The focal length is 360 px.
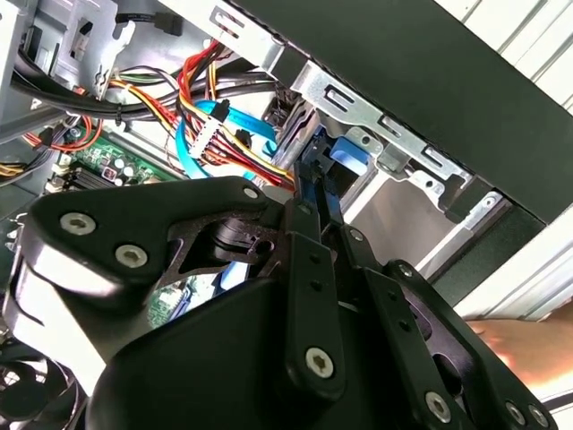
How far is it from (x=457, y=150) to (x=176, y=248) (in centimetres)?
10.8

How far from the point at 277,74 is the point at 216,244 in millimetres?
65

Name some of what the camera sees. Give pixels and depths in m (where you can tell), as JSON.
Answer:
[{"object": "curved blue cable", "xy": [183, 152]}, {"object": "disk", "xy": [345, 157], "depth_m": 0.147}]

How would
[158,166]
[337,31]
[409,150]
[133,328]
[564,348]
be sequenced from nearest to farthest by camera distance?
[133,328]
[337,31]
[409,150]
[158,166]
[564,348]

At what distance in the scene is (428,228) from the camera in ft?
0.61

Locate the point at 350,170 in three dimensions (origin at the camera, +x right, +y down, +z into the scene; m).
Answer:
(0.029, -0.019, 0.159)

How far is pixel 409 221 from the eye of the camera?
0.22m

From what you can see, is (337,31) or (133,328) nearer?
(133,328)

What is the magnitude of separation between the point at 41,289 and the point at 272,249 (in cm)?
6.5

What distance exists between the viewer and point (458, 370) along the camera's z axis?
0.10 metres

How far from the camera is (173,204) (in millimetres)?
89

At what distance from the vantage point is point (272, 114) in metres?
0.26

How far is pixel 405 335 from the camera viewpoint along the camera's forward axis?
0.08m

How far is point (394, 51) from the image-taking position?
0.390 ft

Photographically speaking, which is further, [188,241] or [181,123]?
[181,123]

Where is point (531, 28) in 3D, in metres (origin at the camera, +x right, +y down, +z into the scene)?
(0.187, -0.141, 0.267)

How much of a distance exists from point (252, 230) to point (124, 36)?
0.18 meters

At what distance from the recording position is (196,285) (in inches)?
14.40
